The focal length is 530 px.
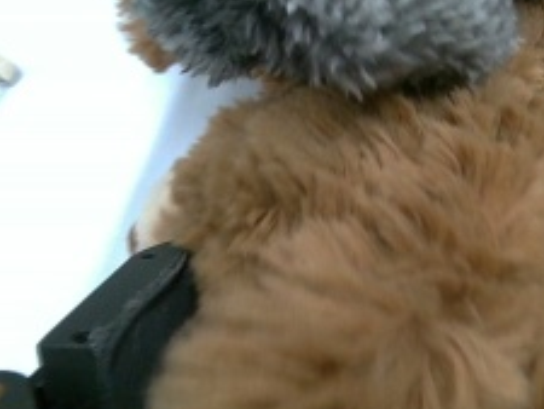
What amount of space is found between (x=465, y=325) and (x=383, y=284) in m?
0.01

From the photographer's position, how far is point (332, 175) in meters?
0.09

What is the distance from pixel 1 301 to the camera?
0.22 meters

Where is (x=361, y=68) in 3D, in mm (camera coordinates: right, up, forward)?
(16, 24, 92)

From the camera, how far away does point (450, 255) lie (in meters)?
0.08

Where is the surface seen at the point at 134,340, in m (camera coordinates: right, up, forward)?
(-0.019, -0.019, 0.076)

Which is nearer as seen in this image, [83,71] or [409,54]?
[409,54]

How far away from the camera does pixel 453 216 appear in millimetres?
82

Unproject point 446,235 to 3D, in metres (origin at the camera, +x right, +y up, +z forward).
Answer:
(0.028, -0.005, 0.080)

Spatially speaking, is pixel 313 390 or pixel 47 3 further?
pixel 47 3

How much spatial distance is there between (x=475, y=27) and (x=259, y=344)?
6.5 centimetres

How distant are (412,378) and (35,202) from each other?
215 mm

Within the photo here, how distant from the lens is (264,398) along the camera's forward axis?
0.237 ft

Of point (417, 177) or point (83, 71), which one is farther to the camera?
point (83, 71)

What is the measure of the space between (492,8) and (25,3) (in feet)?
0.97

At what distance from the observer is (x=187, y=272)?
0.09 meters

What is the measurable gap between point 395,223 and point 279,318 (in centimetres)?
2.4

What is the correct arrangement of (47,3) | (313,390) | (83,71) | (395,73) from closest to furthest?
1. (313,390)
2. (395,73)
3. (83,71)
4. (47,3)

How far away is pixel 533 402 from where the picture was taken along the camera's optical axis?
6.9 centimetres

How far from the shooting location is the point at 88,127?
0.27 meters

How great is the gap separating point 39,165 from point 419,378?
22.8 cm

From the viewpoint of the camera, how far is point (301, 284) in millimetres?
81

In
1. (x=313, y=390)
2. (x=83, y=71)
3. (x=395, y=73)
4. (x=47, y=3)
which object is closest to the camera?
(x=313, y=390)
